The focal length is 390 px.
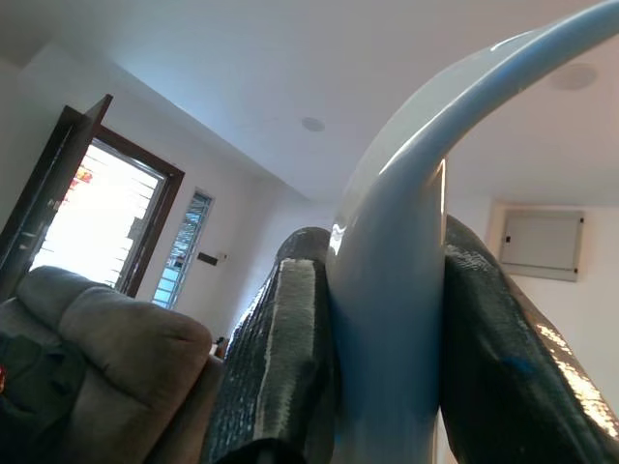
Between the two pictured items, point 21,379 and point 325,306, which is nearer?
point 325,306

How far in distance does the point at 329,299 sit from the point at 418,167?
1.04 inches

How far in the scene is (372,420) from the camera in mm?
71

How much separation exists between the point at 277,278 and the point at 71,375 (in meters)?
1.098

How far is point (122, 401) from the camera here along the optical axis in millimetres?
876

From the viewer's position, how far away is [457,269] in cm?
6.6

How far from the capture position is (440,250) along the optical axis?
0.065m

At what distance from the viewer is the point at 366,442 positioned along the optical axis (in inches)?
2.85

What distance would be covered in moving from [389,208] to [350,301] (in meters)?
0.017

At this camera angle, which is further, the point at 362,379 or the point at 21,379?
the point at 21,379

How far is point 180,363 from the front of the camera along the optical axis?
2.941 ft

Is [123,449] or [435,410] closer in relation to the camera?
[435,410]

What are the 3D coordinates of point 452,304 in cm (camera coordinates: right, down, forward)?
(2.3, 1.2, 6.3)

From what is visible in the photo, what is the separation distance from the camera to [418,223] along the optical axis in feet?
0.202

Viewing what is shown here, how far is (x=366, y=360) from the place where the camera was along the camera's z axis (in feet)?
0.223

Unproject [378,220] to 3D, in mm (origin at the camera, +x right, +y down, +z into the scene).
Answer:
(11, -1, 62)

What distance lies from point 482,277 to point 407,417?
0.029 meters

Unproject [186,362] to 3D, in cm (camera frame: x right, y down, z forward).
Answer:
(-28.6, 31.2, 90.2)

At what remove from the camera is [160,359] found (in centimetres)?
90.2

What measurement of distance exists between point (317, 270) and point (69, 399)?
1.030m

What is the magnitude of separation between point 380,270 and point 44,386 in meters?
1.070
